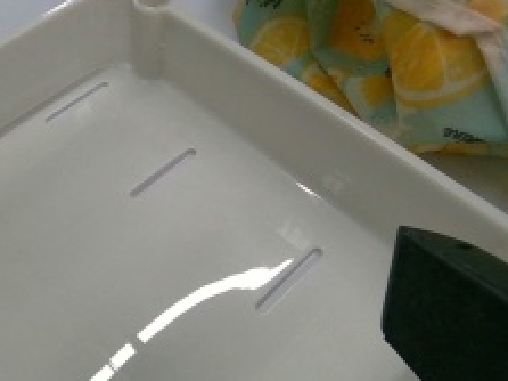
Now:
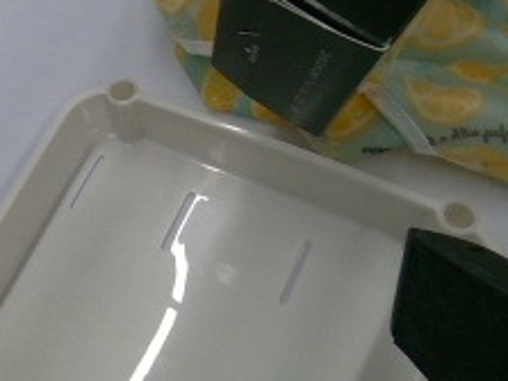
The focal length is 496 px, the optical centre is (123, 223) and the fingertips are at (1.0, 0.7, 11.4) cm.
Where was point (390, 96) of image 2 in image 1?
out of view
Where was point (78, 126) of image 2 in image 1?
[88, 27]
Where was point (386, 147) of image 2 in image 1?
[480, 137]
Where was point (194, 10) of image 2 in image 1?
out of view
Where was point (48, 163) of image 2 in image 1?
[35, 50]
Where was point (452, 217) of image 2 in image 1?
out of view
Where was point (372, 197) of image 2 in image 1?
[429, 201]
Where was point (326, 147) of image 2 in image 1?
[394, 122]
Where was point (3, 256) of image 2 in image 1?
out of view
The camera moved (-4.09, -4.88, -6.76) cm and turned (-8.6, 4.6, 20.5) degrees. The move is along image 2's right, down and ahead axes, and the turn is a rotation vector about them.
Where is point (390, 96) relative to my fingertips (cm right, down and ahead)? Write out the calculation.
Same point in image 1: out of view, so can't triangulate
Estimated depth ≈ 20.5 cm
Right of the camera = (x - centre x) × depth / focal length = (390 - 123) × 20.5 / 496 = 11.0 cm
Down from the camera = (y - centre y) × depth / focal length = (96 - 223) × 20.5 / 496 = -5.2 cm
Offset = (right, down, depth) - fingertips = (11.0, -5.2, 20.5) - (1.0, 0.7, 11.4) = (10.0, -5.9, 9.1) cm
Between the fingers? no
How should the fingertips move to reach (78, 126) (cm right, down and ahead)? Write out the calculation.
Same point in image 1: (88, 27)
Lens distortion: small
With the camera's turn undone = (88, 27) rotated by (8.6, -4.6, -20.5) degrees = (-42, -32)
Shift in y = -32 - 126 = -158 px
Pixels from centre = -32 - 223 = -255 px
Depth = (focal length × move down - pixels from centre × move ahead) / shift = (496 × (-4.88) - (-255) × (-6.76)) / (-158) = (-2420.48 - 1723.8) / (-158) = -4144.28 / (-158) = 26.2 cm
Right of the camera = (x - centre x) × depth / focal length = (78 - 123) × 26.2 / 496 = -2.4 cm
Down from the camera = (y - centre y) × depth / focal length = (126 - 223) × 26.2 / 496 = -5.1 cm
Offset = (right, down, depth) - fingertips = (-2.4, -5.1, 26.2) - (1.0, 0.7, 11.4) = (-3.4, -5.8, 14.8) cm
Between the fingers? no
